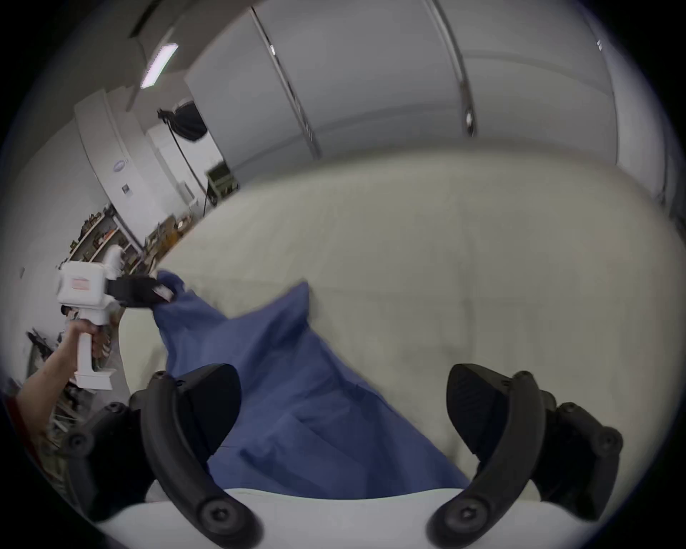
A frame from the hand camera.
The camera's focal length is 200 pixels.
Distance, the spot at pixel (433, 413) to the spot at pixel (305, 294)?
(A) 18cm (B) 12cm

A

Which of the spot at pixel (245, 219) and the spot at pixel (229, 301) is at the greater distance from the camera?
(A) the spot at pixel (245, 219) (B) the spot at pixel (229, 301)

A

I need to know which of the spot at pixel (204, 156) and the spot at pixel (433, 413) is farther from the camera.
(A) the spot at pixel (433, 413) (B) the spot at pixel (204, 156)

B

